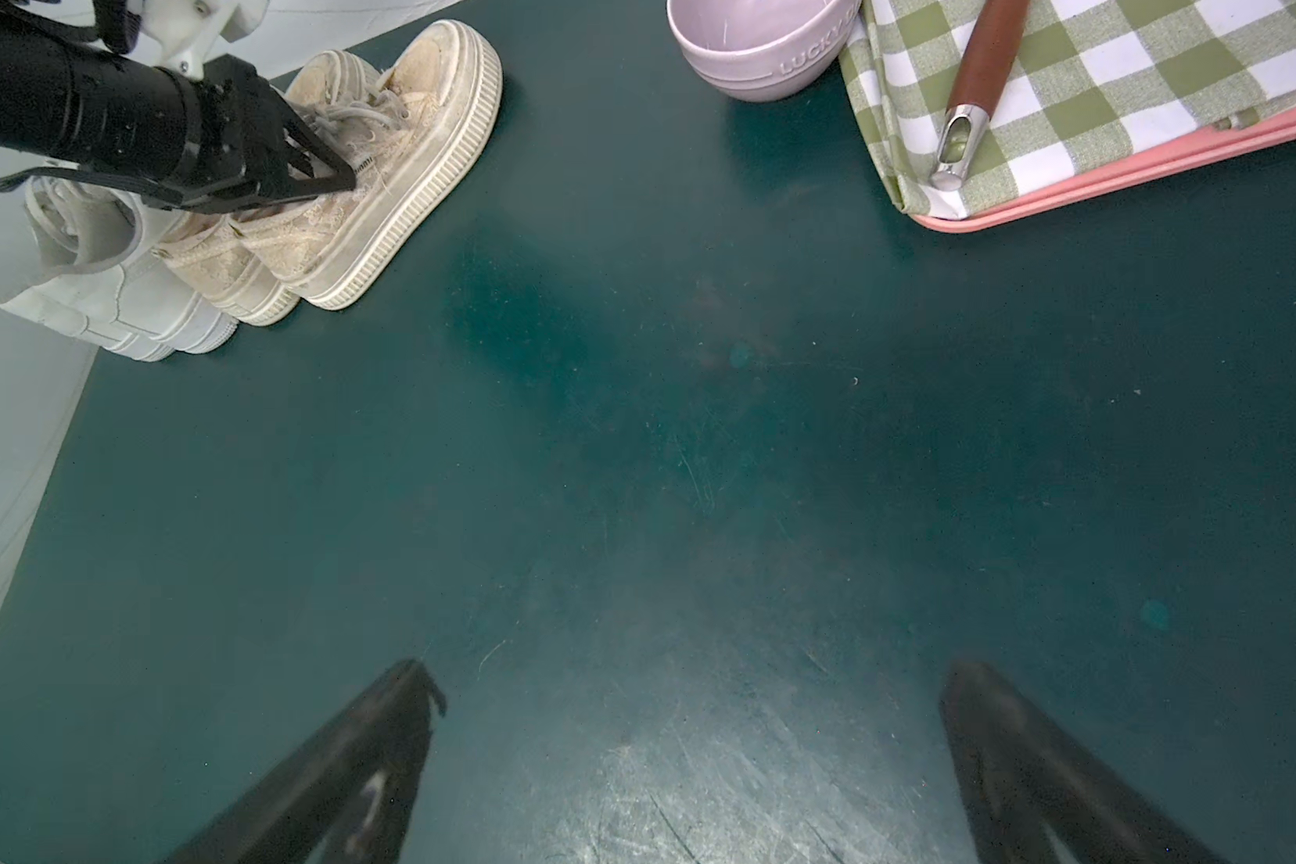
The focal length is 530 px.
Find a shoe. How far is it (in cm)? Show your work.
Location: (410, 138)
Edge pixels: (264, 263), (467, 26)
Size in the image = sqrt((467 - 264)**2 + (263 - 26)**2) = 312 px
Real size ~ 24.3 cm
Depth = focal length * real size / size in the image = 530 * 24.3 / 312 = 41.3 cm
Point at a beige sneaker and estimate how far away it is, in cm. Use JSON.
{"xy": [202, 252], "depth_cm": 43.2}
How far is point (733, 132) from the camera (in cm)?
36.0
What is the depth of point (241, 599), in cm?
39.9
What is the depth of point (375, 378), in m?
0.42
